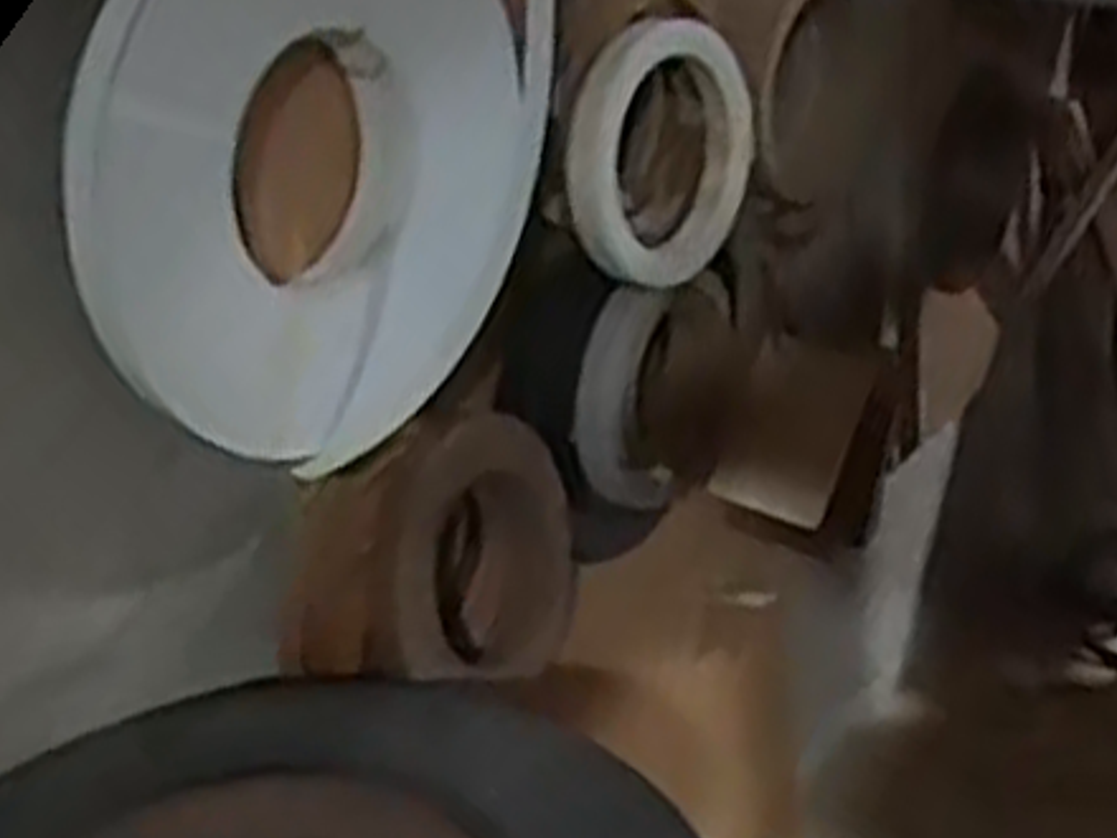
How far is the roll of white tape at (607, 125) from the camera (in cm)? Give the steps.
Opposite edges: (658, 17), (658, 289)
Actual size ≈ 19.5 cm
Apparent size = 289 − 17 = 272 px
Focal length ≈ 1760 px
Distance from the camera = focal length × actual size / apparent size = 1760 × 19.5 / 272 = 126.2 cm
